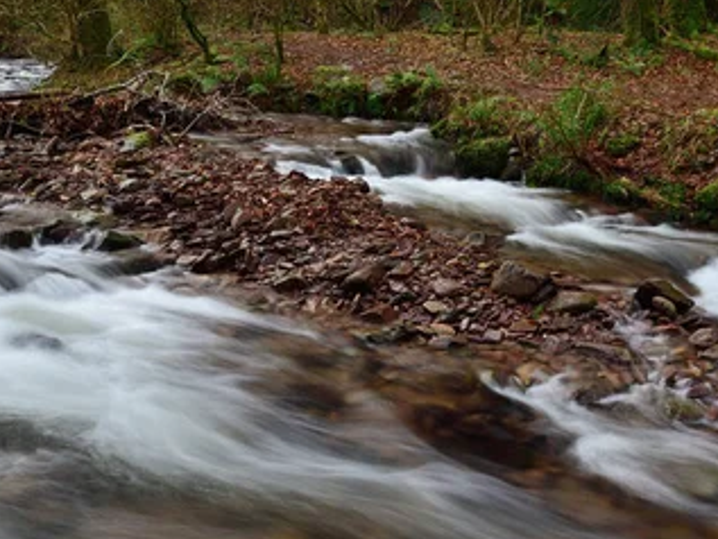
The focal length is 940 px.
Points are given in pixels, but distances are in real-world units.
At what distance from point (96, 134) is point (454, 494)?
7.77 m

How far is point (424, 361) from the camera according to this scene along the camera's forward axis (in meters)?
5.55

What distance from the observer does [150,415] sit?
204 inches

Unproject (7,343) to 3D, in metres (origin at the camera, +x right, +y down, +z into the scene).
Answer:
(-2.13, 0.44, 5.74)

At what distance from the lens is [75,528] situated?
402cm

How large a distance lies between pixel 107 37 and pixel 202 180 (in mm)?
6954

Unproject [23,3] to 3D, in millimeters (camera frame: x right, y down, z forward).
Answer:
(-5859, -4654, 16213)

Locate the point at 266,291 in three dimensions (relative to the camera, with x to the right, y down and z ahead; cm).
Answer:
(-65, 15, 662)

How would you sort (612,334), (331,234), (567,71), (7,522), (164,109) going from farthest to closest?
(567,71)
(164,109)
(331,234)
(612,334)
(7,522)

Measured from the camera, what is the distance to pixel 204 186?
27.4 feet

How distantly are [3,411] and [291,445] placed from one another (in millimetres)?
1497

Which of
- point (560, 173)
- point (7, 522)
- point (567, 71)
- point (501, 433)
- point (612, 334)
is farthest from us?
point (567, 71)

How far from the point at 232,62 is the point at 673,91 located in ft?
21.1

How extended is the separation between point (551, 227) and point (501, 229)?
0.50 m

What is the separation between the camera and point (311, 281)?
6.61m

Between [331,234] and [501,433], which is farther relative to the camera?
[331,234]

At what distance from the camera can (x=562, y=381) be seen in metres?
5.31

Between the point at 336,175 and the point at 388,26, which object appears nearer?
the point at 336,175

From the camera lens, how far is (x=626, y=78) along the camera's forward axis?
44.8 feet

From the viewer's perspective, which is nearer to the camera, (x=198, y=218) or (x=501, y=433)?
(x=501, y=433)

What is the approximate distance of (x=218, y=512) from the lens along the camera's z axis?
14.2 feet

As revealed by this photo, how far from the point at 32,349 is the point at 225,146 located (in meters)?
5.26

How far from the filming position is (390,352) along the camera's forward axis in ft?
18.6
